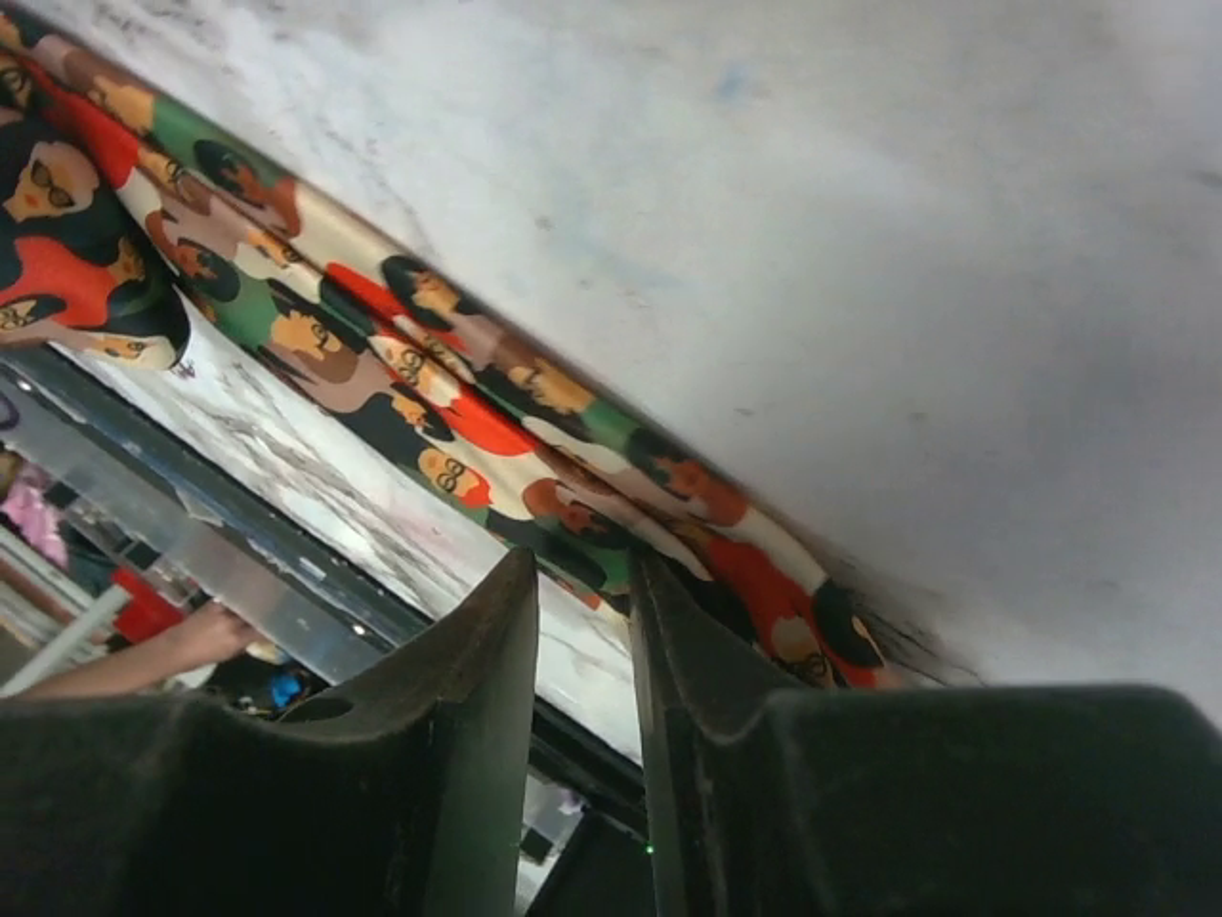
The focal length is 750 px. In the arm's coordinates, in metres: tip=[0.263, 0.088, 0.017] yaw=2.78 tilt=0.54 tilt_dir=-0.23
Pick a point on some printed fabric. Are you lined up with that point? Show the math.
Printed fabric: at (142, 214)
Where the gripper would land: (585, 561)
Error right in the image ≈ -0.100 m
Error up in the image ≈ 0.044 m
Image right, in the arm's axes = (cos(yaw), sin(yaw)) = (cos(2.78), sin(2.78)) = (-0.935, 0.354)
Image up, in the arm's axes = (-sin(yaw), cos(yaw)) = (-0.354, -0.935)
Move = error right × image right + error up × image up = -0.100 × (-0.935, 0.354) + 0.044 × (-0.354, -0.935) = (0.078, -0.077) m
Target = tip + move = (0.263, 0.088) + (0.078, -0.077) = (0.341, 0.011) m
Distance to move = √(0.078² + (-0.077)²) = 0.110 m
Lined up (within 0.02 m)? 0.110 ≥ 0.02, so no
